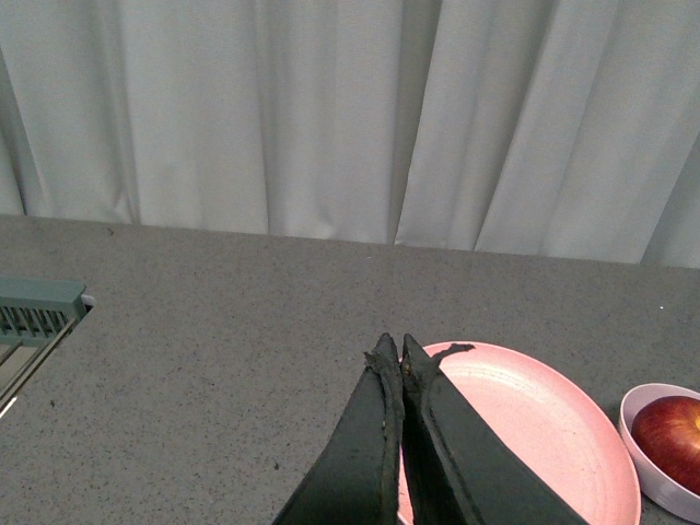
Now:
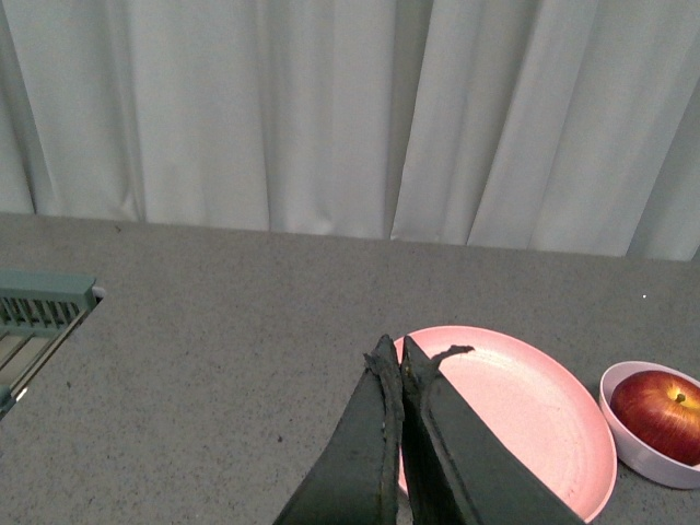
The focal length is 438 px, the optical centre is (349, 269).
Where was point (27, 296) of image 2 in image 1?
[14, 305]
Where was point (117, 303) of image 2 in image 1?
[107, 312]
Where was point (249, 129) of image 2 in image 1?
[248, 129]
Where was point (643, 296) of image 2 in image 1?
[660, 308]
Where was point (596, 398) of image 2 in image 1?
[615, 424]
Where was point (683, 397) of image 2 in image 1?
out of view
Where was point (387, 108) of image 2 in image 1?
[393, 108]
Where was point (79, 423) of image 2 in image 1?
[62, 447]
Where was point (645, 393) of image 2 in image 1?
[672, 422]
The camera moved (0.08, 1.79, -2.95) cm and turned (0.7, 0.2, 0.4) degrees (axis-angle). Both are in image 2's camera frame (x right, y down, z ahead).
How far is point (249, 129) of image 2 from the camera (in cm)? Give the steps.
In image 1: (248, 129)
Lens distortion: small
With the camera's turn undone = (248, 129) rotated by (-0.7, -0.2, -0.4) degrees = (246, 135)
Disparity in y = 135 − 129 = 6 px, too small to triangulate
Estimated depth ≈ 63.5 cm
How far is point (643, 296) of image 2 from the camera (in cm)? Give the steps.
In image 1: (660, 308)
Lens distortion: small
With the camera's turn undone = (660, 308) rotated by (-0.7, -0.2, -0.4) degrees = (658, 311)
Disparity in x = 658 − 643 = 15 px
Pixels from centre = 658 − 349 = 309 px
Depth = (focal length × move right − pixels from centre × move ahead) ÷ disparity = (438 × 0.08 − 309 × (-2.95)) ÷ 15 = (35.04 − (-911.55)) ÷ 15 = 946.59 ÷ 15 = 63.1 cm
